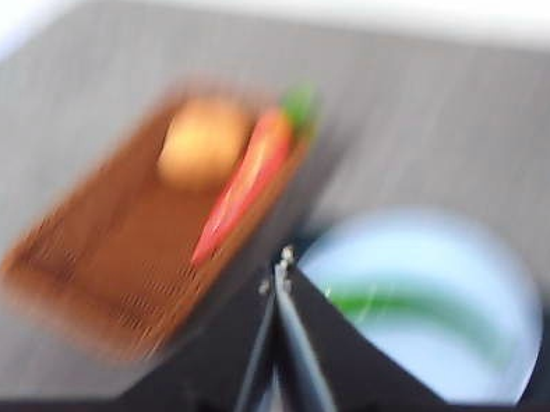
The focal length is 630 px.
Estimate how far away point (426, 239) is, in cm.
57.1
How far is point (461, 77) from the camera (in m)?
0.74
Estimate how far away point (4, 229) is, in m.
0.69
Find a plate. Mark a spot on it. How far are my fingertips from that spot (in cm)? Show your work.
Where the fingertips would meet: at (281, 308), depth ≈ 12.3 cm
Plate: at (433, 250), depth ≈ 55.6 cm
Forward = object depth − fingertip depth = 55.6 − 12.3 = 43.3 cm
Right of the fingertips ≈ 13.8 cm
Down from the fingertips ≈ 5.3 cm
Total distance = √(forward² + right² + down²) = √(43.3² + 13.8² + 5.3²) = 45.8 cm
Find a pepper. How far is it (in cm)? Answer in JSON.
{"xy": [412, 307], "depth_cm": 51.9}
